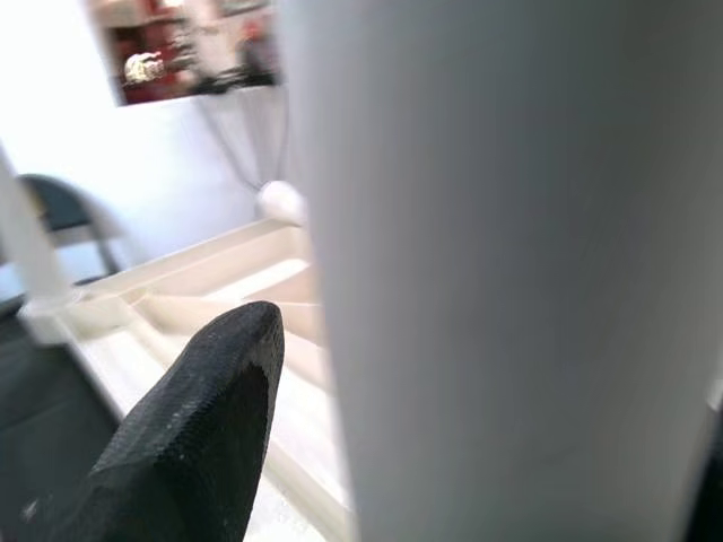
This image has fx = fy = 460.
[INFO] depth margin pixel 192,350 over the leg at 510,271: 3 cm
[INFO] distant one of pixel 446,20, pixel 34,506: Pixel 34,506
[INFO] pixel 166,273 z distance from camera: 44 cm
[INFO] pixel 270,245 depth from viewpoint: 50 cm
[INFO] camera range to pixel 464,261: 5 cm
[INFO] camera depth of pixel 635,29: 4 cm
